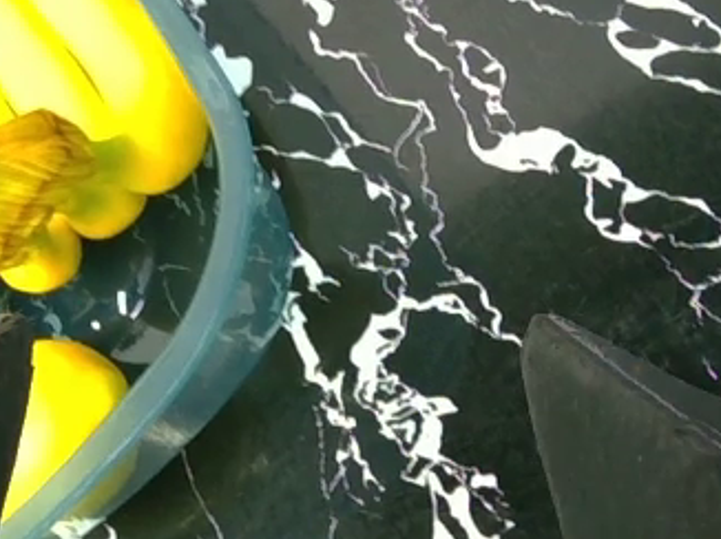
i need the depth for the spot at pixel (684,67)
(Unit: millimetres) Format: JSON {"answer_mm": 270}
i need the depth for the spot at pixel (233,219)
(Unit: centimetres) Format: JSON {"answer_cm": 23.7}
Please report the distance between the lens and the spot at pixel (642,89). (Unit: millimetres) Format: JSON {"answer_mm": 275}
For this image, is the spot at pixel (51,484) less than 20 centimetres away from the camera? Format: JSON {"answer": false}
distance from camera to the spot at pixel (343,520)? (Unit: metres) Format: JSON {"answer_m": 0.285}
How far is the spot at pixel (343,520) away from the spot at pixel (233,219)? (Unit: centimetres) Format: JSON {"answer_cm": 11.1}
